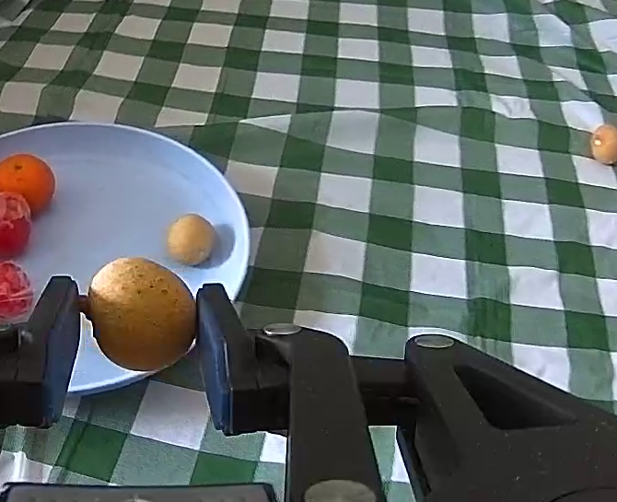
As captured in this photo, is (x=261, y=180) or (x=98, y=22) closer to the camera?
(x=261, y=180)

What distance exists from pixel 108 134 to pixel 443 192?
217mm

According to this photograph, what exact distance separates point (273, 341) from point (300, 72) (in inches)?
17.34

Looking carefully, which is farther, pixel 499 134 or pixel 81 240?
pixel 499 134

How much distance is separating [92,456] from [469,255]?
239 mm

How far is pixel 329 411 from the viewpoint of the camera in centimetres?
8.1

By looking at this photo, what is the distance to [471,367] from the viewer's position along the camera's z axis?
0.308 ft

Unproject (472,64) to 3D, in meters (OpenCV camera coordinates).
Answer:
(0.139, -0.145, 0.539)

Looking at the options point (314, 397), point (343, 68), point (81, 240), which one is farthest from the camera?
point (343, 68)

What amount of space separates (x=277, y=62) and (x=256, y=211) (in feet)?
0.546

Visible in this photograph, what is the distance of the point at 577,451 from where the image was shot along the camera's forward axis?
71 millimetres

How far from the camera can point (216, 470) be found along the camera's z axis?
11.74 inches

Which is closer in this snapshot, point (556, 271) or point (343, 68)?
point (556, 271)

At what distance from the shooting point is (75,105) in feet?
1.500

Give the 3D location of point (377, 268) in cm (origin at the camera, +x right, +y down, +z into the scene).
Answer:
(3.9, 1.0, 39.1)

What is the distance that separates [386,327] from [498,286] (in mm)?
78

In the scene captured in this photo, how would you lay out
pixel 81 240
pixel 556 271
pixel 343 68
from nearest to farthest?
pixel 81 240, pixel 556 271, pixel 343 68

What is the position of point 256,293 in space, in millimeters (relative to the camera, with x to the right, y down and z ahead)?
(-27, 23, 368)

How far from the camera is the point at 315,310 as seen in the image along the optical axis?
1.191 feet

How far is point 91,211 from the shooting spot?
1.267 ft

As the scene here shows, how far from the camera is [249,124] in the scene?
0.447 m

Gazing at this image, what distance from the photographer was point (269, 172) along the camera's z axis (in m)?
0.433

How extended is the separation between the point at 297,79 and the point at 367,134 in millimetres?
84
